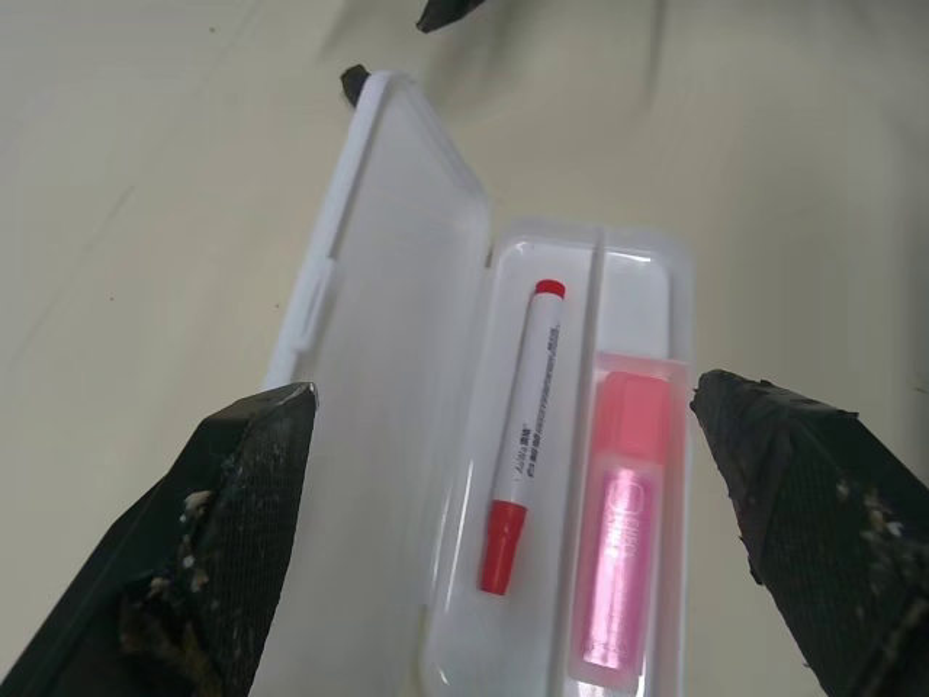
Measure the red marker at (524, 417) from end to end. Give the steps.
Physical size ~ 12.2 cm
Endpoints: (496, 594), (547, 280)
Size in pixels = sqrt((547 - 496)**2 + (594 - 280)**2) = 318 px
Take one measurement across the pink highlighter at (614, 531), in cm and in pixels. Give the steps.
Physical size ~ 2.6 cm
Endpoints: (582, 528), (657, 535)
Size in pixels = sqrt((657 - 582)**2 + (535 - 528)**2) = 75 px
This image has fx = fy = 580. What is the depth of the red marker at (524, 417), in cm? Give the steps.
Distance = focal length * physical size / size in pixels = 580 * 12.2 / 318 = 22.3 cm
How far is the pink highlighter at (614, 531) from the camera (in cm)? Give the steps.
Distance = focal length * physical size / size in pixels = 580 * 2.6 / 75 = 20.1 cm
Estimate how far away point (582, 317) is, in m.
0.236
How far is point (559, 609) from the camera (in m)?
0.194
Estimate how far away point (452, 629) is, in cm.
19.6
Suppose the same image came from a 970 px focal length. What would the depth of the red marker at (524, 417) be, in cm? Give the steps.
Distance = focal length * physical size / size in pixels = 970 * 12.2 / 318 = 37.2 cm
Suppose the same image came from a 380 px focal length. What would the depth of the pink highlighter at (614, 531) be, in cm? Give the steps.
Distance = focal length * physical size / size in pixels = 380 * 2.6 / 75 = 13.2 cm
